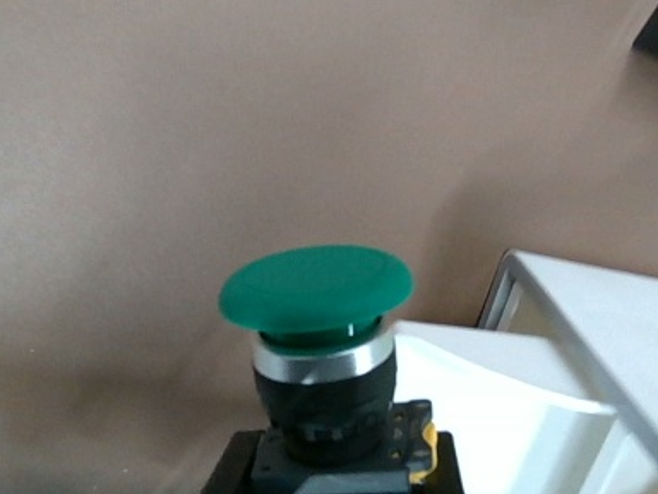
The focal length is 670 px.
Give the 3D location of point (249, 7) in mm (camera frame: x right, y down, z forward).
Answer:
(-41, -123, 341)

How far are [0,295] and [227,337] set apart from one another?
0.134 metres

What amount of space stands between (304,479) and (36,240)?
30.9 centimetres

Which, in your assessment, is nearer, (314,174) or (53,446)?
(314,174)

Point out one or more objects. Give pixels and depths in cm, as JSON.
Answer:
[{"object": "button", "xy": [316, 326], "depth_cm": 12.6}]

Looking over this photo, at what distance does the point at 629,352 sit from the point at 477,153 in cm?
14.2

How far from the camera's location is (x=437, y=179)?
1.290 ft

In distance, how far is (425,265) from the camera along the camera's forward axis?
1.380 ft

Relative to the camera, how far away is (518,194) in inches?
15.82

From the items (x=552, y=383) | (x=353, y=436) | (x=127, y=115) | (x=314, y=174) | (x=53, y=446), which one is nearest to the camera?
(x=353, y=436)

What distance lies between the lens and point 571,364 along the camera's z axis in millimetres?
321

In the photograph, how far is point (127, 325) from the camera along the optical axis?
423 mm

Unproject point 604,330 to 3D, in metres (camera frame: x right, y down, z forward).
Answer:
(0.142, 0.043, 0.334)

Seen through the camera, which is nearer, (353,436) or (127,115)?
(353,436)

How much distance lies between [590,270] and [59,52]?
33.2cm

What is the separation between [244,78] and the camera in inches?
14.09

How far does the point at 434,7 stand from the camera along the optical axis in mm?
346

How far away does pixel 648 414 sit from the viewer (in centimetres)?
26.9
